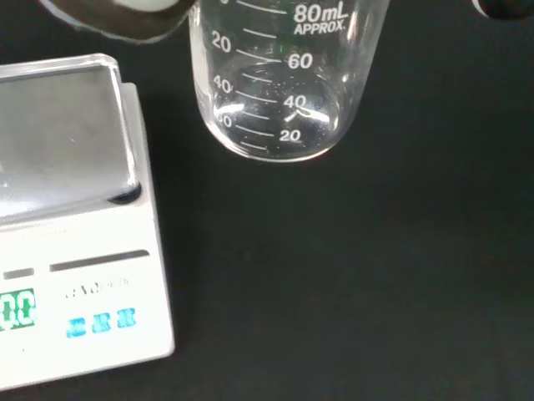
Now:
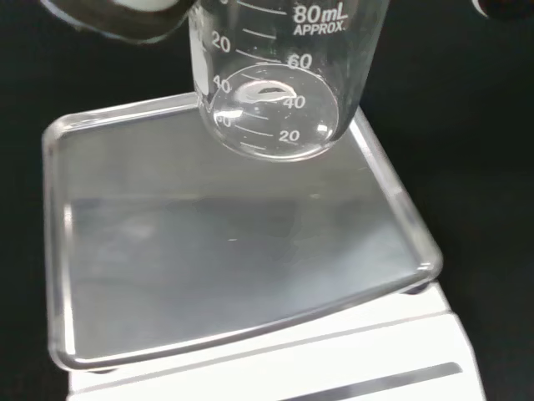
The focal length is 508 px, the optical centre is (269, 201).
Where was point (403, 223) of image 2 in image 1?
[130, 160]
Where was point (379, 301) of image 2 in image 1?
[101, 209]
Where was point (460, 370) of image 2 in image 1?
[147, 254]
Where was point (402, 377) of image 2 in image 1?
[103, 255]
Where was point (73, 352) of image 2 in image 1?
out of view
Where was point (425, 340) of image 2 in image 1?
[127, 234]
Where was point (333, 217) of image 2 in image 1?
[80, 155]
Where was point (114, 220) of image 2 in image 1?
out of view
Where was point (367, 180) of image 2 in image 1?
[114, 132]
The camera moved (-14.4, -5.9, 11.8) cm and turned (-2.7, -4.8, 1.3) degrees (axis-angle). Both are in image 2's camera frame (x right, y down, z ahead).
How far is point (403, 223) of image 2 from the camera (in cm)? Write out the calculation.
Same point in image 1: (130, 160)
Lens distortion: small
Without the rotation = (130, 160) rotated by (2.7, 4.8, -1.3) degrees = (173, 139)
Disparity in x = 173 - 403 = -230 px
Pixels from centre = 173 - 269 = -96 px
Depth = (focal length * move right - pixels from centre * move ahead) / disparity = (508 * (-14.4) - (-96) * 11.8) / (-230) = (-7315.2 - (-1132.8)) / (-230) = -6182.4 / (-230) = 26.9 cm
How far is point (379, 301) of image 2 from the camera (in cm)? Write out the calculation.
Same point in image 1: (101, 209)
Lens distortion: small
Without the rotation = (101, 209) rotated by (2.7, 4.8, -1.3) degrees = (147, 188)
Disparity in x = 147 - 379 = -232 px
Pixels from centre = 147 - 269 = -122 px
Depth = (focal length * move right - pixels from centre * move ahead) / disparity = (508 * (-14.4) - (-122) * 11.8) / (-232) = (-7315.2 - (-1439.6)) / (-232) = -5875.6 / (-232) = 25.3 cm
